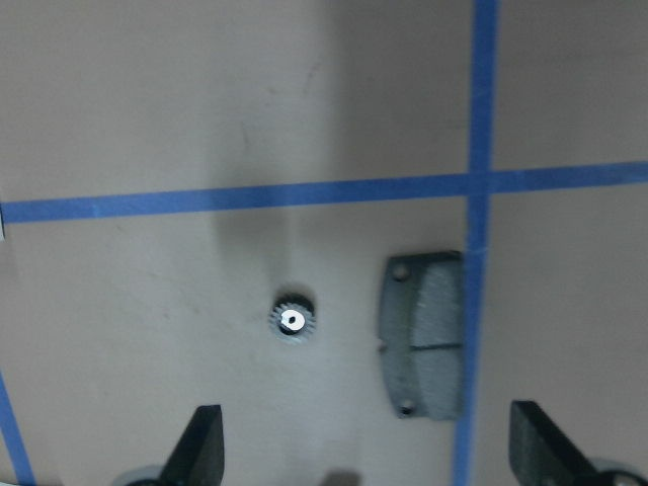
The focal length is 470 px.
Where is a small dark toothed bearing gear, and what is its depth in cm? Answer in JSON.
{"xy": [294, 313], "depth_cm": 23.9}
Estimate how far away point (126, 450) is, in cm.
26.1
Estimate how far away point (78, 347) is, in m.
0.245
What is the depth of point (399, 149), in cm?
22.0
